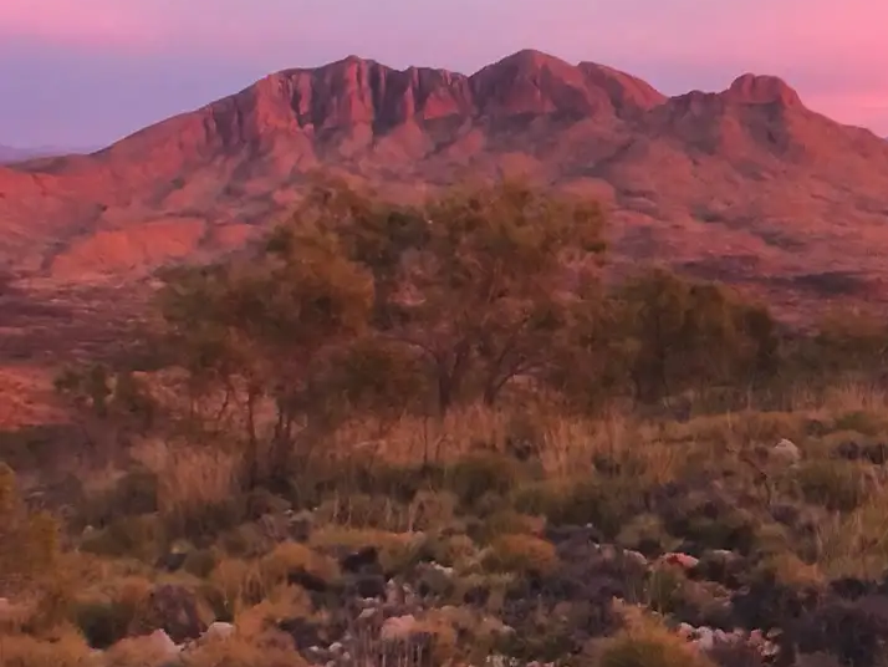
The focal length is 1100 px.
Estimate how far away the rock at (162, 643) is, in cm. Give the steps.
Edges: (154, 630), (168, 662)
Physical size: about 17.0 cm
Size in pixels = sqrt((168 - 154)^2 + (662 - 630)^2) = 35 px
Depth = focal length * physical size / size in pixels = 1100 * 17.0 / 35 = 534.3 cm
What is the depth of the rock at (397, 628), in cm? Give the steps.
Edges: (380, 632), (419, 625)
Physical size: about 19.5 cm
Size in pixels = sqrt((419 - 380)^2 + (632 - 625)^2) = 40 px
Depth = focal length * physical size / size in pixels = 1100 * 19.5 / 40 = 536.2 cm
